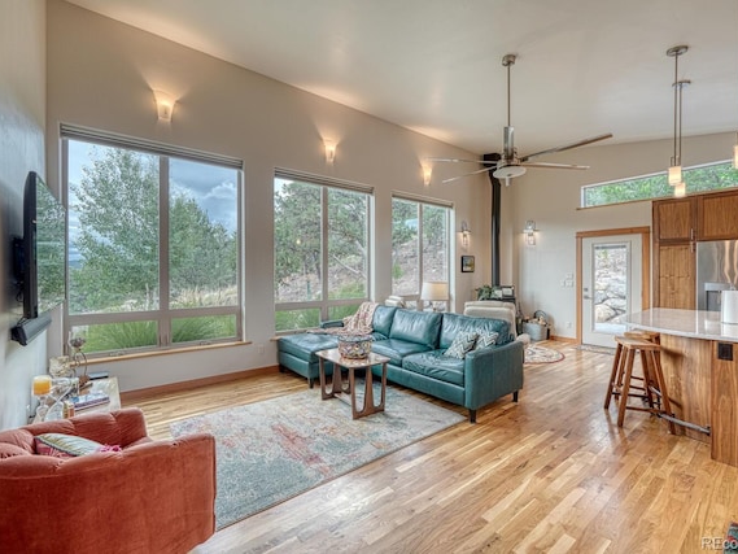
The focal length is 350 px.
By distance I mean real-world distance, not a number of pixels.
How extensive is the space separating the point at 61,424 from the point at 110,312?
248 centimetres

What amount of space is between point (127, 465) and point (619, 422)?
11.9ft

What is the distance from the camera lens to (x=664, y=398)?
2999 mm

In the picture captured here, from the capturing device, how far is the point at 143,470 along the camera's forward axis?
4.33 feet

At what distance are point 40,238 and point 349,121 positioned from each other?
4.36m

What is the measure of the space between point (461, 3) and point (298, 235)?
10.8ft

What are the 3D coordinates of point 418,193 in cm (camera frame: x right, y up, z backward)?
(93, 156, -656)

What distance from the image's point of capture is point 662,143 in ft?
19.5

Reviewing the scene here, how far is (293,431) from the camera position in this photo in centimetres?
300

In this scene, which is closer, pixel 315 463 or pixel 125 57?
pixel 315 463

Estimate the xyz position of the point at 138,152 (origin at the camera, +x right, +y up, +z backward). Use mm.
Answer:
(-2547, 1375, -3855)

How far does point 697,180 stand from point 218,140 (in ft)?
23.8

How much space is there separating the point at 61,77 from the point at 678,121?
25.6ft

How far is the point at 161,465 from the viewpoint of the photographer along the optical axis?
137cm

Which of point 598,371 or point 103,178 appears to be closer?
point 103,178

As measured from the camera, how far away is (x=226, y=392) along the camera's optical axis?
396 centimetres

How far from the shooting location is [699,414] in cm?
285

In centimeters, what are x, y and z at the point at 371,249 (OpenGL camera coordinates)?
(5, 46, -590)

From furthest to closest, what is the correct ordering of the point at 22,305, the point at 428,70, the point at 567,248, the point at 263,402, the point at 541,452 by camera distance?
the point at 567,248 → the point at 428,70 → the point at 263,402 → the point at 541,452 → the point at 22,305

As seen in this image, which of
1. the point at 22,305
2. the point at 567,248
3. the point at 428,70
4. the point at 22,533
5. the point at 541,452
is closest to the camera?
the point at 22,533

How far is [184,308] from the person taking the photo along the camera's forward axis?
164 inches

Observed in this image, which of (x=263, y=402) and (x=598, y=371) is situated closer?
(x=263, y=402)

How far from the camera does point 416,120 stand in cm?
592
